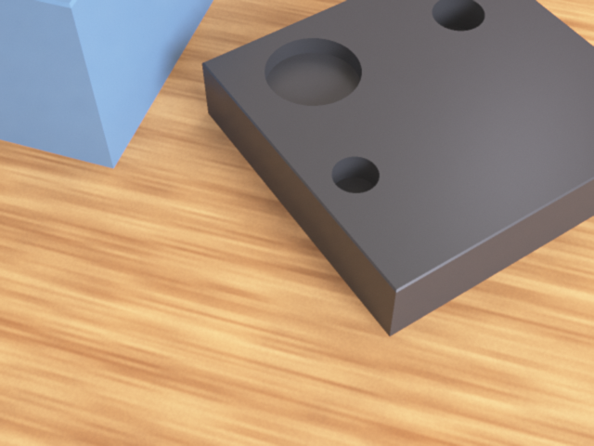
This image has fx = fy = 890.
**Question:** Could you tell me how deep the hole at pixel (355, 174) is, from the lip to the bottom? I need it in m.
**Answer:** 0.01

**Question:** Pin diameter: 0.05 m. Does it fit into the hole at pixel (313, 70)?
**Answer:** nope

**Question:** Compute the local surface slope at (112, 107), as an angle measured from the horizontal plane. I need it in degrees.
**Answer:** 90

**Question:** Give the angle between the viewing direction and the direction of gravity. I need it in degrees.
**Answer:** 37

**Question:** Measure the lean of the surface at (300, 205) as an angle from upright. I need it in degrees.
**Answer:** 0

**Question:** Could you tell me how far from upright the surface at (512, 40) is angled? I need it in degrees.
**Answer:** 90

